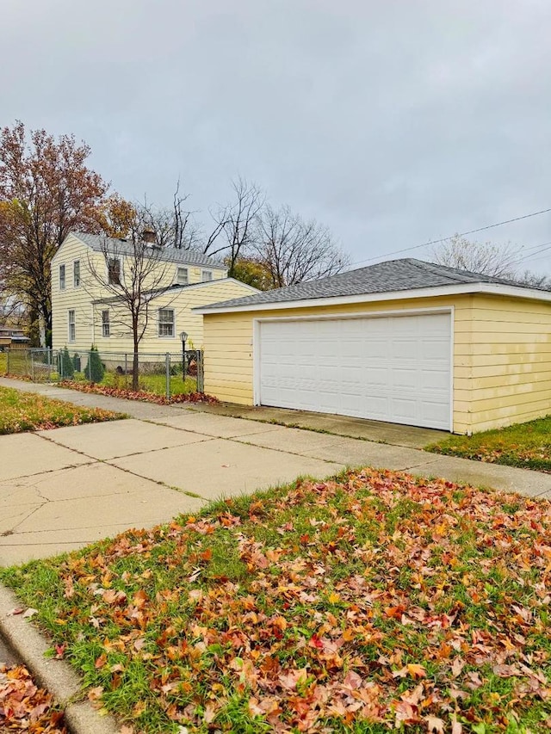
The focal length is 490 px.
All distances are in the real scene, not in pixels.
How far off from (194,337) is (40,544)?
692 inches

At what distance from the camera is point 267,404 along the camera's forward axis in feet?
36.7

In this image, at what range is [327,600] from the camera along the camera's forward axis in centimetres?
280

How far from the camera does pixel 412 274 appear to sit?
9.36 meters

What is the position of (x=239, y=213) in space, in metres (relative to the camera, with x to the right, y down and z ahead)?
(-2.61, -11.21, 35.53)

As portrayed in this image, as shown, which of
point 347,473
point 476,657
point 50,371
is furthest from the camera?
point 50,371

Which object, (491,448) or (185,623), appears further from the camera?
(491,448)

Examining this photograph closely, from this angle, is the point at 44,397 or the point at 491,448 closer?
the point at 491,448

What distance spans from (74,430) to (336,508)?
5.85 m

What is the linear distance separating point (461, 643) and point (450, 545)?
1.13 metres

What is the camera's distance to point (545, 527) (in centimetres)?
378

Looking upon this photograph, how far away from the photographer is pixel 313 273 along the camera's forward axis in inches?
1404

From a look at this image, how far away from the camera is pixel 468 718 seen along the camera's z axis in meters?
1.93

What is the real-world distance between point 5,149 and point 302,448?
25.7 metres

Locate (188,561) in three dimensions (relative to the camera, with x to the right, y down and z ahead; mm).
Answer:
(-587, 1319, 3293)

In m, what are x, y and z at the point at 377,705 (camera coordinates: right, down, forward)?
(0.42, 1.40, 2.00)

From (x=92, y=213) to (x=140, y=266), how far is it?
14418mm

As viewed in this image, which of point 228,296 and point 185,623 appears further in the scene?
point 228,296

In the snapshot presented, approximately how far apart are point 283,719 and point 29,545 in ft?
8.50

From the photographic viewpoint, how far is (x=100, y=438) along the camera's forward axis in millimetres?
7793

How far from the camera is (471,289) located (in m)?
7.30

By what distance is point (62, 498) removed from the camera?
4.79 meters

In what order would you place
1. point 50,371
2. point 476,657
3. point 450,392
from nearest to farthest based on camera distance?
point 476,657 < point 450,392 < point 50,371
